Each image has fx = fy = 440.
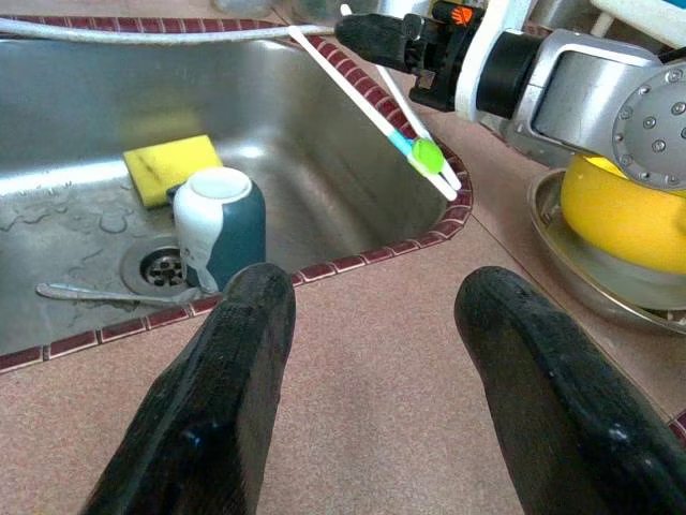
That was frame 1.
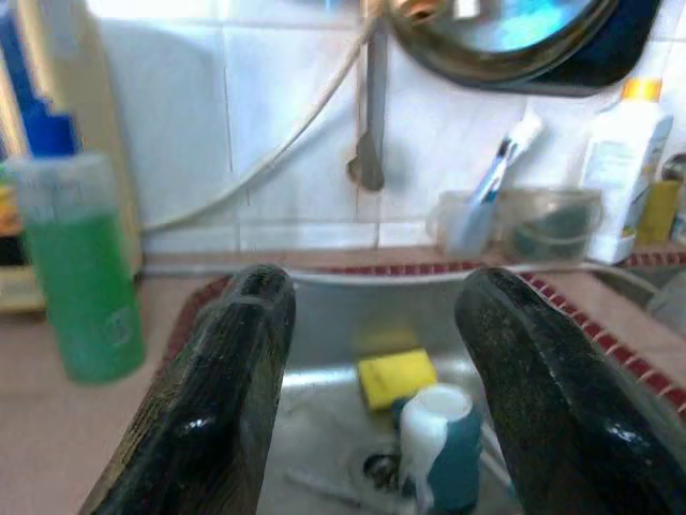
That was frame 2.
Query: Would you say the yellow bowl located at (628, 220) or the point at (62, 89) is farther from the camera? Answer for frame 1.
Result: I think the point at (62, 89).
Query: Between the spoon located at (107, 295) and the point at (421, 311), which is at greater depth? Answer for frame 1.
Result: The spoon located at (107, 295), by depth.
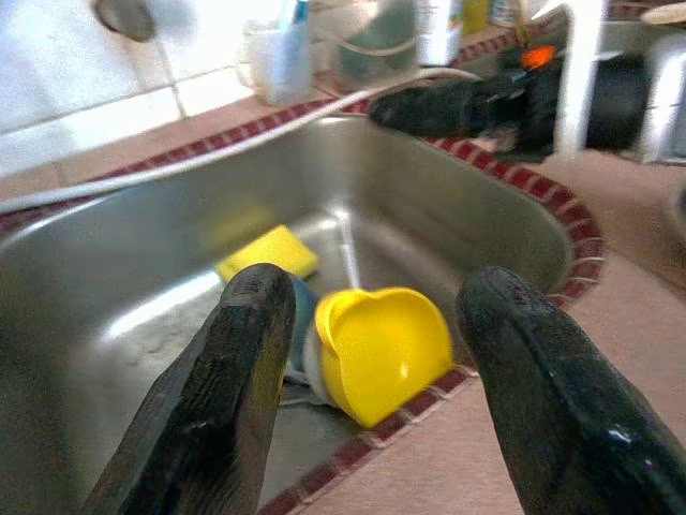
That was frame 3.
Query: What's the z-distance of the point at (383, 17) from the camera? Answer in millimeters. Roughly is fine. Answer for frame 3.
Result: Looks like 425 millimetres.
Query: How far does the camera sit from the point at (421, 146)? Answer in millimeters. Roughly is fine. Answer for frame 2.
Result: The depth is 559 millimetres.
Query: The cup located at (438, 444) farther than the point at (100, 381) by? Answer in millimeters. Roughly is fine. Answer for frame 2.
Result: The cup located at (438, 444) sits 67 millimetres further back.
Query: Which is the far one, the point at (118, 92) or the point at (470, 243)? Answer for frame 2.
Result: Looks like the point at (470, 243).
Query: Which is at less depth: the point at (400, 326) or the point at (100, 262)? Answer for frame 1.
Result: Pretty sure it's the point at (400, 326).
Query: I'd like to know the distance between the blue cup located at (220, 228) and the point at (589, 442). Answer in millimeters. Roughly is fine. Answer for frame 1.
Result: approx 332 millimetres
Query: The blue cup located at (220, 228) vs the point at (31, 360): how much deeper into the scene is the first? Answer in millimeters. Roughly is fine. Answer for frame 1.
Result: Something like 184 millimetres.
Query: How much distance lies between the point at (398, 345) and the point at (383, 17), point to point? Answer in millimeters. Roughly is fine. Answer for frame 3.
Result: About 321 millimetres, straight-line.
